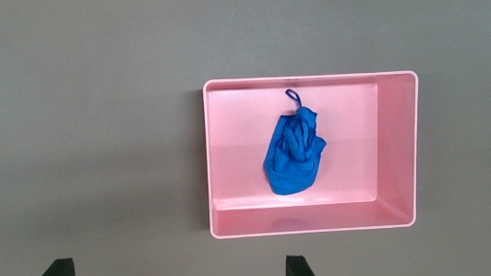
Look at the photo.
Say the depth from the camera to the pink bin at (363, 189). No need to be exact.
64 cm
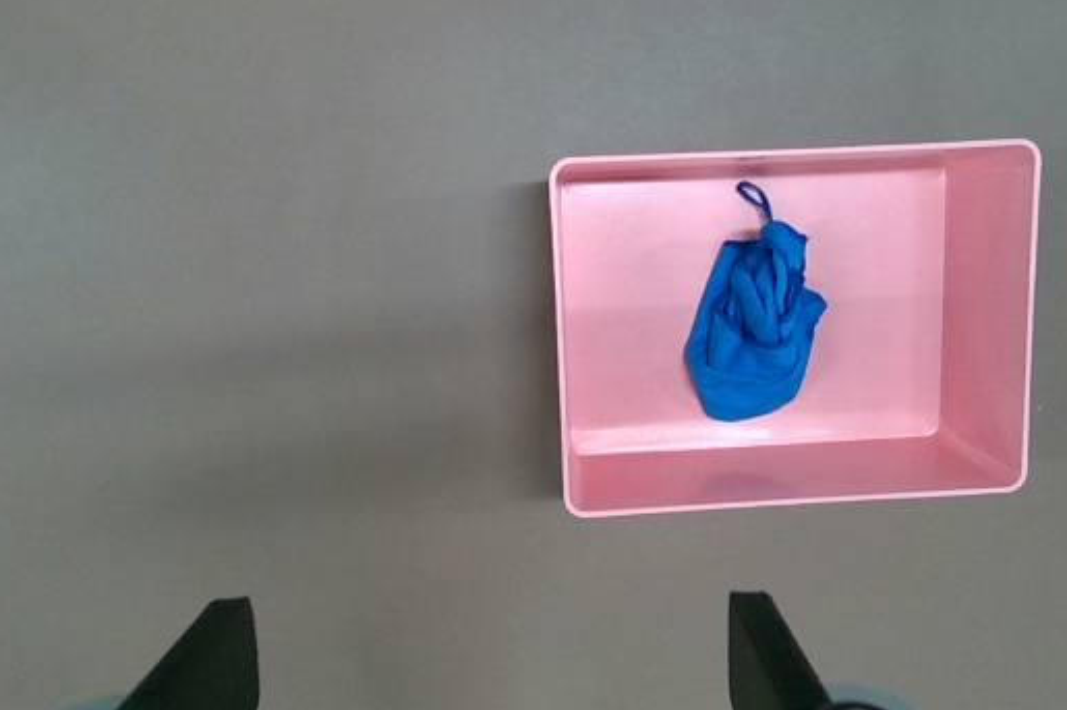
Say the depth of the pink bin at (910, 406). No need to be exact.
63 cm
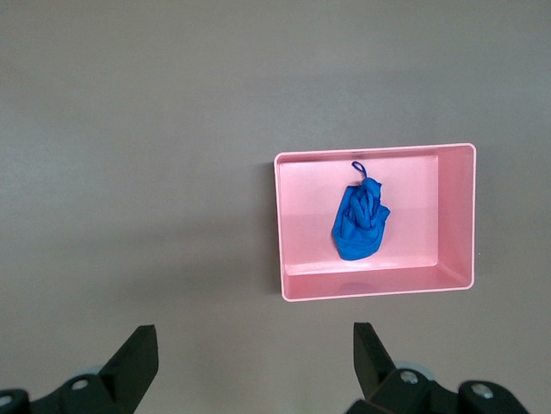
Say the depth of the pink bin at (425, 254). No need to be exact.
64 cm
